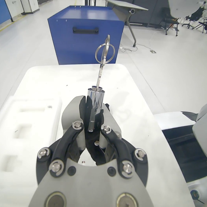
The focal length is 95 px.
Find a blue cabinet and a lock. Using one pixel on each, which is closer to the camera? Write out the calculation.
Blue cabinet: pixel (86, 35), depth ≈ 51.5 cm
Lock: pixel (96, 98), depth ≈ 11.0 cm
Comparison: 11.0 < 51.5
Closer to the camera: lock
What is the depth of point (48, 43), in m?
2.162
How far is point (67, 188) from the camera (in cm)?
4.8
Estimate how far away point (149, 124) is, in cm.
35.4
